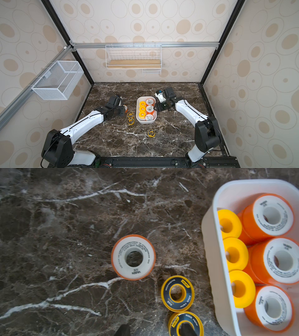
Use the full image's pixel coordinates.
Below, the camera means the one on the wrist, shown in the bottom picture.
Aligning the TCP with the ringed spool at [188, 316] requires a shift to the right.
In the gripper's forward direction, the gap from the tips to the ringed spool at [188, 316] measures 7 cm.
